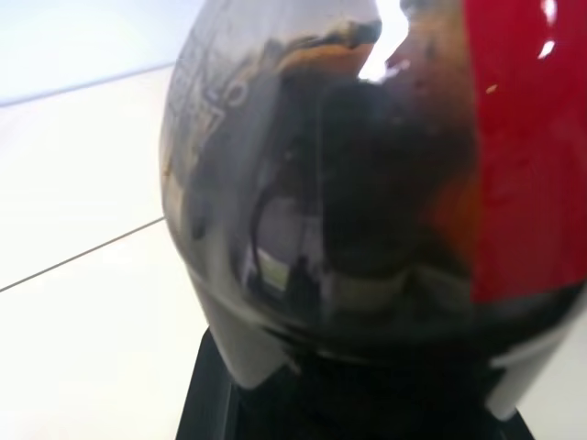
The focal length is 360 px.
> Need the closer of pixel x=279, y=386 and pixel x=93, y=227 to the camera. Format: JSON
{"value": "pixel x=279, y=386"}
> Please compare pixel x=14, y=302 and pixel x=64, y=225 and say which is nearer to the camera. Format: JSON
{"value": "pixel x=14, y=302"}
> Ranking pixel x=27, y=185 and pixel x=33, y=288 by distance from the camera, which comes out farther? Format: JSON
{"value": "pixel x=27, y=185"}
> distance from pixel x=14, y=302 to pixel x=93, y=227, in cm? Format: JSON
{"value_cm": 7.2}
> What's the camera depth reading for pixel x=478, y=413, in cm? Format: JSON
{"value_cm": 6.5}
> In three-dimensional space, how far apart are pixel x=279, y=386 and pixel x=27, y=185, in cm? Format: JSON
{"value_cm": 34.7}
